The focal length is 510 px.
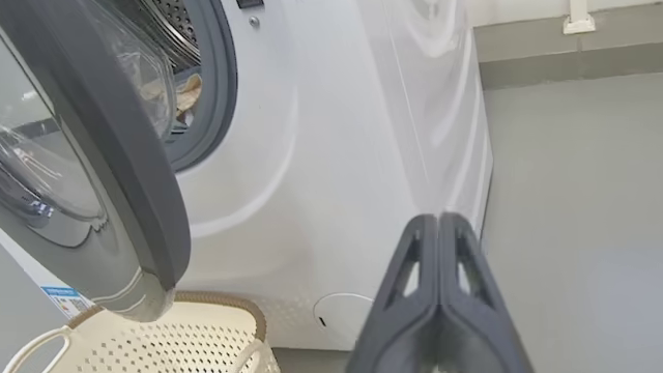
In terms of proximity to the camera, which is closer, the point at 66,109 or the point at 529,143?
the point at 66,109

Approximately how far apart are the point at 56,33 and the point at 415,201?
292 mm

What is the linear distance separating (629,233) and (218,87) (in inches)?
21.47

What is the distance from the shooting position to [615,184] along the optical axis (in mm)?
704

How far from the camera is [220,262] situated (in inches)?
23.21

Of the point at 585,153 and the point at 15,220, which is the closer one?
the point at 15,220

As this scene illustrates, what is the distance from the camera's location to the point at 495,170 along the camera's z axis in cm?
83.0

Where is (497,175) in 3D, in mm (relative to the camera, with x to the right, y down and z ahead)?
(282, -16, 819)

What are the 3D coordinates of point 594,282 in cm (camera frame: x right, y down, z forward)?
(32.4, 12.1, 58.5)

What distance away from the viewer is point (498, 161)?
84.8 cm

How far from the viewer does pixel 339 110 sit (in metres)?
0.41

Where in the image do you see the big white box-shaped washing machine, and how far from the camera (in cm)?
(338, 138), 42.9 cm

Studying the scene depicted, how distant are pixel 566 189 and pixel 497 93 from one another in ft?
1.26

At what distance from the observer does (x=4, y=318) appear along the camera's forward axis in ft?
3.15

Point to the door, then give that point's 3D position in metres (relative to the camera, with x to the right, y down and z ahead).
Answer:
[68, 85], at (-0.129, -0.051, 0.272)

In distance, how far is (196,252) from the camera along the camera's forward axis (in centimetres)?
59.0

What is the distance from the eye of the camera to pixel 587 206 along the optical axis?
69.0 cm

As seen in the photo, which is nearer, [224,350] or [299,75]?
[299,75]

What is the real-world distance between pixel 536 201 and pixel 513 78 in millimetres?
397
